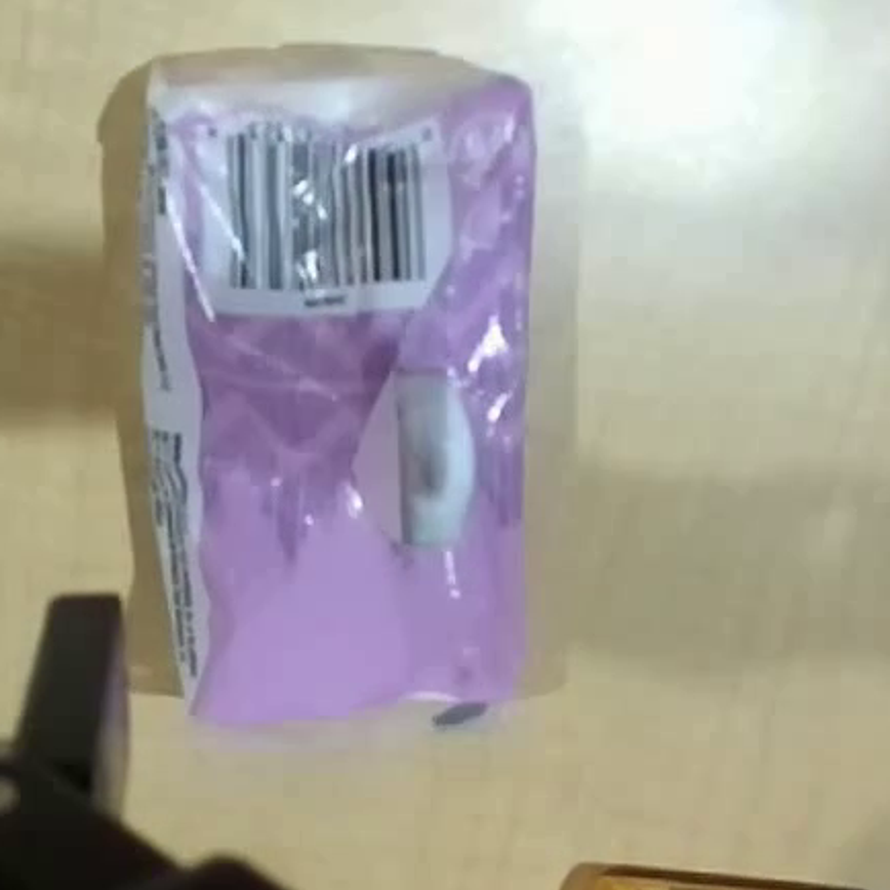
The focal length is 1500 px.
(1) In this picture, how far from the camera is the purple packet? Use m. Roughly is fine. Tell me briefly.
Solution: That's 0.25 m.
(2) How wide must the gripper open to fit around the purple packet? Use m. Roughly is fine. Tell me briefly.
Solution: Close to 0.07 m.
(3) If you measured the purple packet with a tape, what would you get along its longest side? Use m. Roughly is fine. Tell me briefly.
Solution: Roughly 0.11 m.
